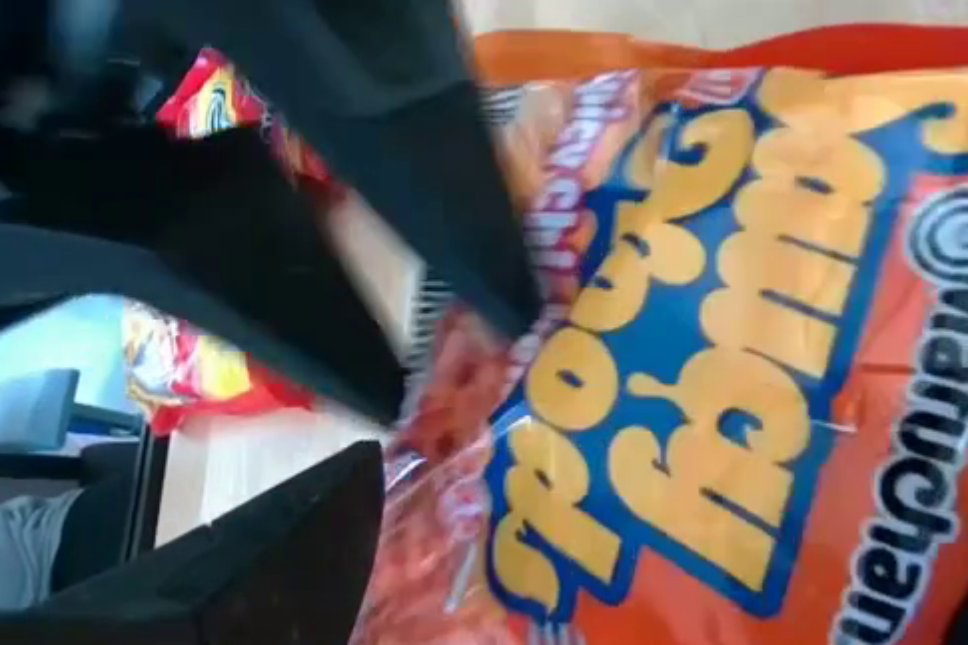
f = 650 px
1. In the wrist-mounted camera's picture, how far above or below the tool's aim does the orange Maruchan packet seen at 777,380 appear, in centimetres? Roughly is fine.
up: 3 centimeters
2. Checking alignment with the orange Maruchan packet seen at 777,380: does the arm go left or right?
right
3. The orange Maruchan packet seen at 777,380 is how far from the camera, in centimetres? Roughly is fine.
7 centimeters
